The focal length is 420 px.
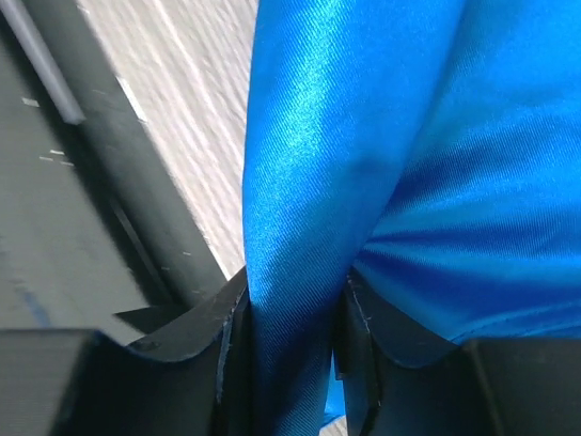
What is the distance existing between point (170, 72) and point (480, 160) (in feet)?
0.36

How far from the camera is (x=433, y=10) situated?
0.10 meters

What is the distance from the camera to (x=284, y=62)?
0.313ft

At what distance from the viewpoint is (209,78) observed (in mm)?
150

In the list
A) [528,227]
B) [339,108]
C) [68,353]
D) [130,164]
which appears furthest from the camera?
[130,164]

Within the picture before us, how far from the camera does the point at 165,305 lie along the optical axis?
0.19 m

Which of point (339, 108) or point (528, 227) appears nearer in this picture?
point (339, 108)

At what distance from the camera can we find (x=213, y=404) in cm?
6.6

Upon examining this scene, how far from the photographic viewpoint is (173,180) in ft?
0.54

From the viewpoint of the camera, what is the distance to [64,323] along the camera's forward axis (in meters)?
0.20

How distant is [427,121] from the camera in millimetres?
117

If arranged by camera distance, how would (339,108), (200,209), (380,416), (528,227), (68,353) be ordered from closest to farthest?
(68,353) < (380,416) < (339,108) < (528,227) < (200,209)

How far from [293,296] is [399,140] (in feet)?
0.16

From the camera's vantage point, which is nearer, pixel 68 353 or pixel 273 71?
pixel 68 353

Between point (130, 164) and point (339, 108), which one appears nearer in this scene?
point (339, 108)

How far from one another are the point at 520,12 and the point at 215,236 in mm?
123

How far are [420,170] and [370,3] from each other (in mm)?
48

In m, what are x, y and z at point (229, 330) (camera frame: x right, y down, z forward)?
(-0.013, 0.023, 0.086)

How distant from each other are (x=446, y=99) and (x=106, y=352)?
108 millimetres

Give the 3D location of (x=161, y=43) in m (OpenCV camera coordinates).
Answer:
(-0.046, -0.063, 0.153)

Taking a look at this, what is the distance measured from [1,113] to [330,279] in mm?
165

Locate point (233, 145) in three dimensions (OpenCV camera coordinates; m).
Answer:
(-0.021, -0.026, 0.154)

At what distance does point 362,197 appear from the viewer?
0.341ft
